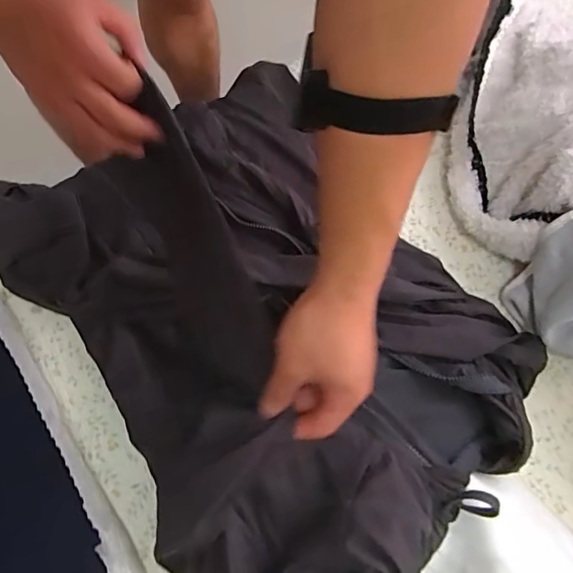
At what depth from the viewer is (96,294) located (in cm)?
46.9

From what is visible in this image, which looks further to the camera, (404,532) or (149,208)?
(149,208)

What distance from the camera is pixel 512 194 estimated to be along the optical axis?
0.550 metres

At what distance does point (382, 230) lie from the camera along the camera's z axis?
310mm

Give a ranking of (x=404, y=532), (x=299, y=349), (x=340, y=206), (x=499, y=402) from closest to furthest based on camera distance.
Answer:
(x=340, y=206)
(x=299, y=349)
(x=404, y=532)
(x=499, y=402)

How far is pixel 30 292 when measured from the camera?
474 mm

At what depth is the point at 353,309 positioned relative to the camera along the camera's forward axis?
0.339m

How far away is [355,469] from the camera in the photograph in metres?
0.420

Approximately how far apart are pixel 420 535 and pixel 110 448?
0.932 ft

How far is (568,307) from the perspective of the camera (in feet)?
1.610

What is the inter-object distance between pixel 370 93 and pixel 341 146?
0.038m

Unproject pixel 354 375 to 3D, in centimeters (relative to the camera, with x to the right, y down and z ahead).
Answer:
(4.7, 6.2, 35.6)

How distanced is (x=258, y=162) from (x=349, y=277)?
0.912 feet

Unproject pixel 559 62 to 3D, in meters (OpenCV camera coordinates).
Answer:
(0.286, -0.236, 0.529)

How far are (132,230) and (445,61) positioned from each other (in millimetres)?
362

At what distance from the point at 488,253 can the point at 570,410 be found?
178 millimetres

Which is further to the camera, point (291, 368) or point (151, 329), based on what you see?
point (151, 329)

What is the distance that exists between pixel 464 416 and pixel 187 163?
1.089 ft

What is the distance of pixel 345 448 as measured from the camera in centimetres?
43.2

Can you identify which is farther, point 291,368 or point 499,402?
point 499,402

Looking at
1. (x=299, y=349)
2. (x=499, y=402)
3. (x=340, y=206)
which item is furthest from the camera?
(x=499, y=402)

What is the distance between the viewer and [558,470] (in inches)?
20.55

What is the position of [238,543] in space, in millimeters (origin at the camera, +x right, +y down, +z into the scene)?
(-39, 203, 402)
